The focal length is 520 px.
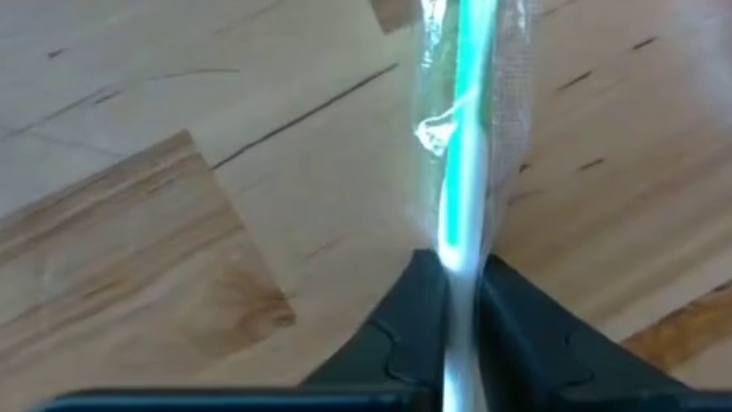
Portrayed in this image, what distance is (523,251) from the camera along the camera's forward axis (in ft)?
0.330

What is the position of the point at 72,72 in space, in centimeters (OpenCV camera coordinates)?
(-4.4, -2.0, 8.1)

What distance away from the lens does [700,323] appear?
0.113m

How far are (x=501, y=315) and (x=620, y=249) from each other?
0.149 ft

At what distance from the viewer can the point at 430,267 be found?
0.092m

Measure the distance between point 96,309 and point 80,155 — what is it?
2.8 centimetres

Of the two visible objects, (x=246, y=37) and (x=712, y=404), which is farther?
(x=246, y=37)

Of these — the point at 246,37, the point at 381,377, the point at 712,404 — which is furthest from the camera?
the point at 246,37

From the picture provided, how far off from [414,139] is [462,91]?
12 mm

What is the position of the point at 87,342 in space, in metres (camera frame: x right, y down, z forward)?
(-0.049, 0.024, 0.096)

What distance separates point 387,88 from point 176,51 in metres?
0.033

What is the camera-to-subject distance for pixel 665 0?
0.285ft

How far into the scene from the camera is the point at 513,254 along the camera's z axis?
0.101 m

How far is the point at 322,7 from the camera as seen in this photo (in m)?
0.081

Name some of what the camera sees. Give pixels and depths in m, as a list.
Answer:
- wooden desk [131, 136]: 0.085 m
- wrapped green-and-white toothbrush [462, 136]: 0.087 m

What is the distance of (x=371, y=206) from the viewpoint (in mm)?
94

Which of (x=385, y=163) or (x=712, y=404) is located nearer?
(x=712, y=404)

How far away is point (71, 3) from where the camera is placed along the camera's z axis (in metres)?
0.078
